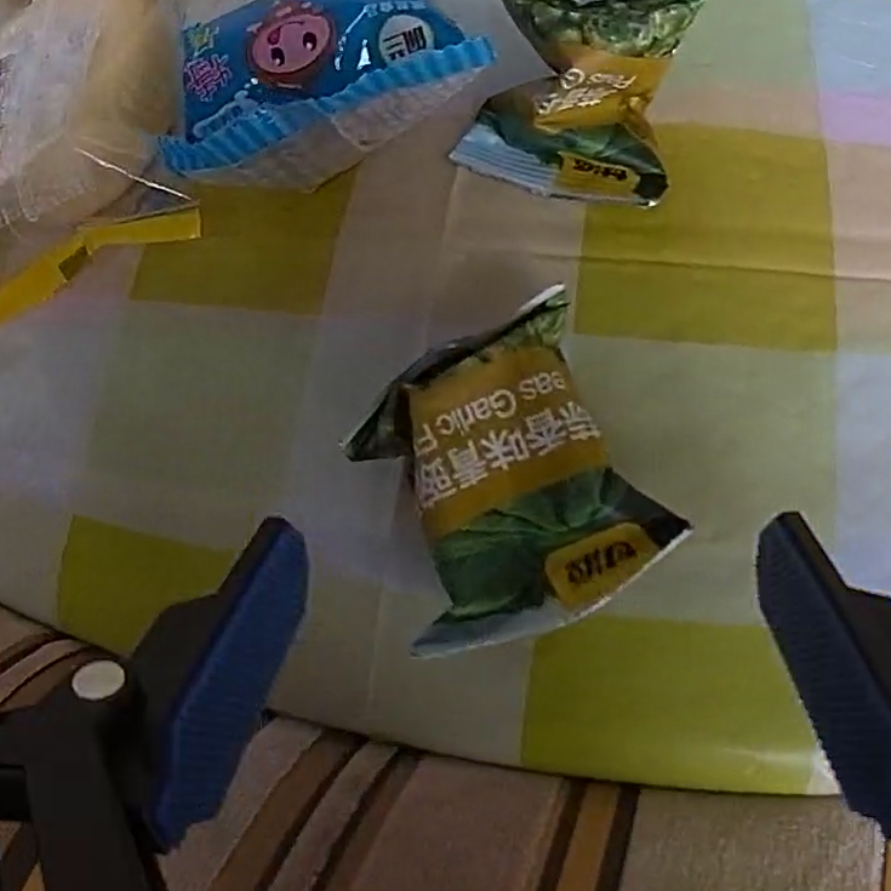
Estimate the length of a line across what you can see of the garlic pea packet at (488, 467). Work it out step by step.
Physical size ≈ 5.4 cm
Opposite edges: (428, 353), (570, 622)
Size in the image = √((570 - 428)² + (622 - 353)²) = 304 px
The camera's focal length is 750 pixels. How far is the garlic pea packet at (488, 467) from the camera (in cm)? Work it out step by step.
Distance = focal length × physical size / size in the image = 750 × 5.4 / 304 = 13.3 cm
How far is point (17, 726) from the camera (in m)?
0.062
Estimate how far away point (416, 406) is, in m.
0.129
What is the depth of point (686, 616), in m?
0.132
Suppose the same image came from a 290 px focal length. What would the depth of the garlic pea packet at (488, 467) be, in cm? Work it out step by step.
Distance = focal length × physical size / size in the image = 290 × 5.4 / 304 = 5.2 cm
